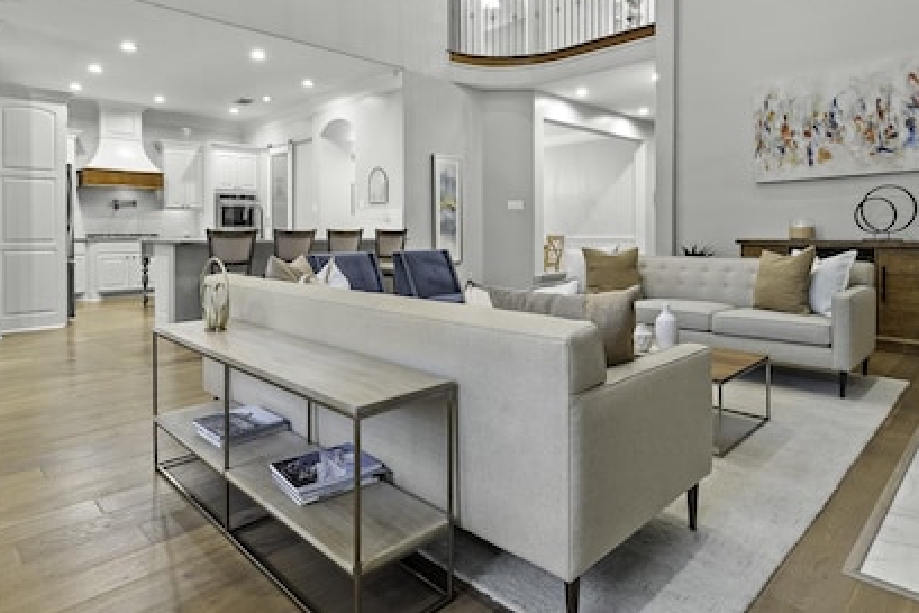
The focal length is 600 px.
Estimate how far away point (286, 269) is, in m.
3.40
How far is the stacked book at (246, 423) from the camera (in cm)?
229.1
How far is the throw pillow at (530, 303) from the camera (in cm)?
181.6
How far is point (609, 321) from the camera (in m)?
1.73
